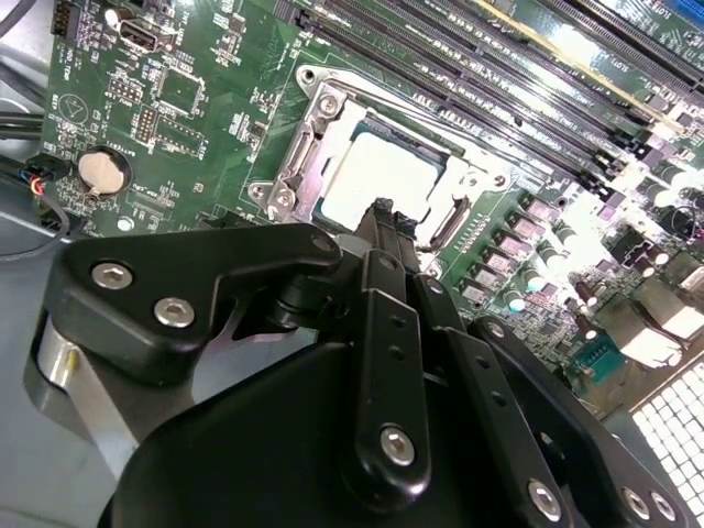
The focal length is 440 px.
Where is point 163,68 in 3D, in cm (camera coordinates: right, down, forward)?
(-7.6, -7.8, 17.6)

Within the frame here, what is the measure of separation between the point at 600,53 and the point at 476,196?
0.231ft

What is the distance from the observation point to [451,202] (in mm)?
194

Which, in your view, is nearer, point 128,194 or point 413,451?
point 413,451

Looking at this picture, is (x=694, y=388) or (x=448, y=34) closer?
(x=448, y=34)

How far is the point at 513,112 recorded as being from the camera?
17.7 cm

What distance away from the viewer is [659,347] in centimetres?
20.3

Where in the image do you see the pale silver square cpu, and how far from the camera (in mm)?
[375, 172], 185 mm

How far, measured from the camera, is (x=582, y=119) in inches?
6.97

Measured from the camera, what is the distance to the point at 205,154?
19.3 cm

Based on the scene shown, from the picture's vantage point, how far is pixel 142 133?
190 millimetres

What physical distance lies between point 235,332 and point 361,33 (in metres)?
0.12

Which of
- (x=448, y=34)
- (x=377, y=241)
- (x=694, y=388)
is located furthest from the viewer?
(x=694, y=388)

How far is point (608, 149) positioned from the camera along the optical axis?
0.18 meters

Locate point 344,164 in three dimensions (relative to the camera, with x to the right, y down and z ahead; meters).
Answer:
(-0.002, -0.041, 0.185)

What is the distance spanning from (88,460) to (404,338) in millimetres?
121

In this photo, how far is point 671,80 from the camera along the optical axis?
0.17m

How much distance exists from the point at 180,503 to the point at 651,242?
0.721 feet
